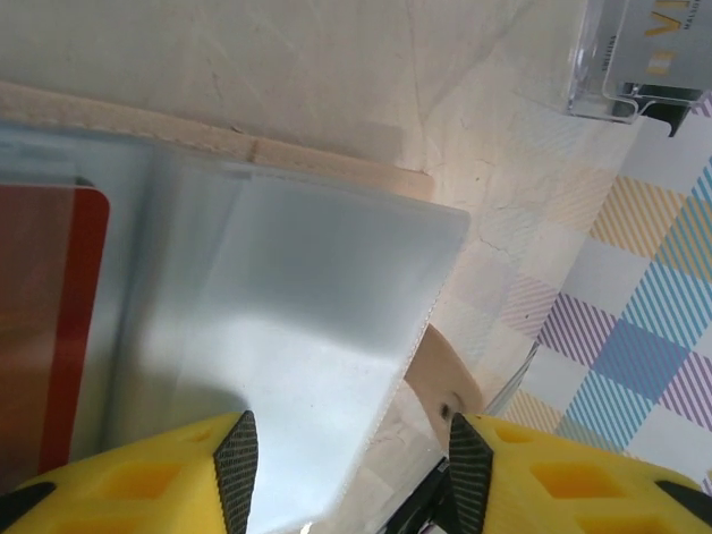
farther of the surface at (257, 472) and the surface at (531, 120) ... The surface at (531, 120)
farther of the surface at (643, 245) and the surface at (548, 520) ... The surface at (643, 245)
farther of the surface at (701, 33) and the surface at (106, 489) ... The surface at (701, 33)
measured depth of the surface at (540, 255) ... 13.9 in
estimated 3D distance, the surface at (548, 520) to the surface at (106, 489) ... 2.4 in
